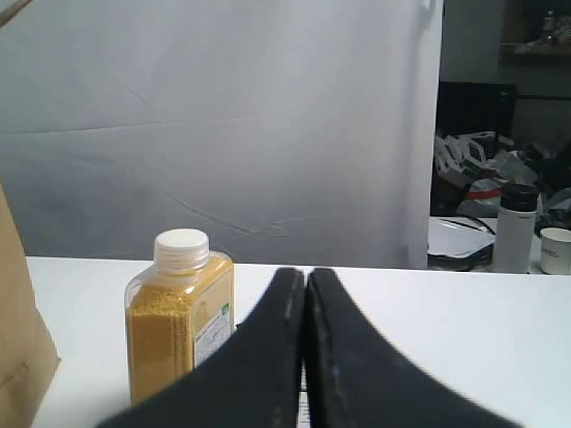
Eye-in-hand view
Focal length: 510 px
[INFO] camera depth of point (424, 262): 42 inches.
[INFO] point (509, 220) depth value: 47 inches.
[INFO] point (164, 372) depth estimate: 15 inches.
[INFO] true distance point (18, 354) to point (509, 220): 43 inches.
[INFO] Euclidean point (424, 262)–point (362, 404): 41 inches.
[INFO] real distance point (51, 249) to point (412, 113): 30 inches.
[INFO] point (18, 354) observed depth: 15 inches.
